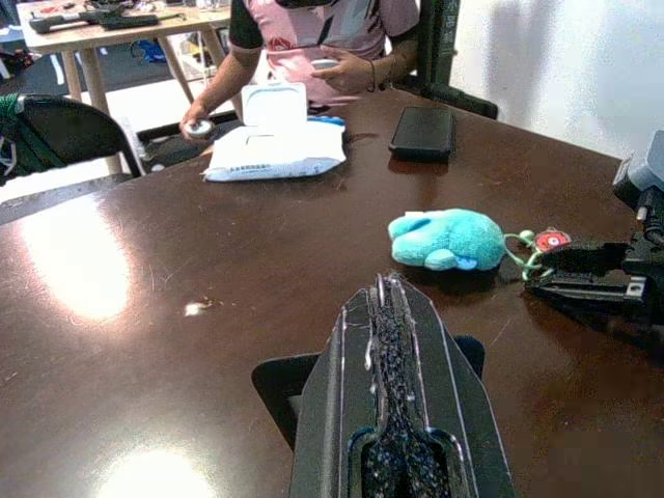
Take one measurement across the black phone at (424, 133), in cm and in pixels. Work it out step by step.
True size ~ 7.5 cm
Endpoints: (394, 133), (452, 133)
Apparent size = 452 - 394 = 58 px
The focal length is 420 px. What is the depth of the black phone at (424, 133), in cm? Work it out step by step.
Distance from the camera = focal length * true size / apparent size = 420 * 7.5 / 58 = 54.3 cm
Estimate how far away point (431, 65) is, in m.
1.002
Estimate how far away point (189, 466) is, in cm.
24.0
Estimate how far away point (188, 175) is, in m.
0.521
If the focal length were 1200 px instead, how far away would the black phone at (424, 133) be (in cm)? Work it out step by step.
Distance from the camera = focal length * true size / apparent size = 1200 * 7.5 / 58 = 155.2 cm
